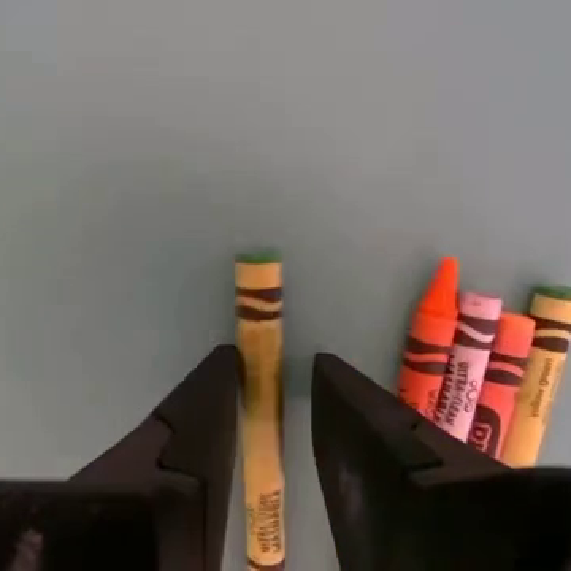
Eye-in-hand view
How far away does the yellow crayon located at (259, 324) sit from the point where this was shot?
94mm
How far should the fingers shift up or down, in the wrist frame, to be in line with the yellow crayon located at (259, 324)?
17mm up
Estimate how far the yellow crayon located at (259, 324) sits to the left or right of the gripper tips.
3mm to the left
